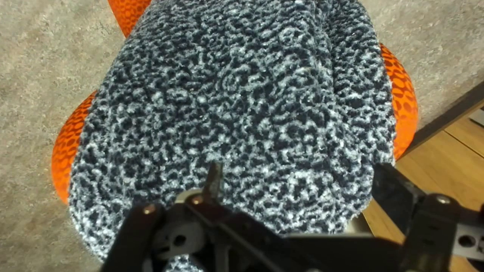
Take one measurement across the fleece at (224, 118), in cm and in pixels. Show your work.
Actual span ≈ 29.4 cm
Endpoints: (80, 136), (391, 99)
Apparent span = √((391 − 80)² + (136 − 99)²) = 313 px
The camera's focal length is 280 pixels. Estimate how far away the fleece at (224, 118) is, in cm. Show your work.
Distance from the camera = focal length × actual span / apparent span = 280 × 29.4 / 313 = 26.3 cm
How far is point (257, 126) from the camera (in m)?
0.235
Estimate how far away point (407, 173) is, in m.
1.091
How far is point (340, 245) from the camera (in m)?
0.091
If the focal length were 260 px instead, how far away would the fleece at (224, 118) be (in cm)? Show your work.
Distance from the camera = focal length × actual span / apparent span = 260 × 29.4 / 313 = 24.4 cm
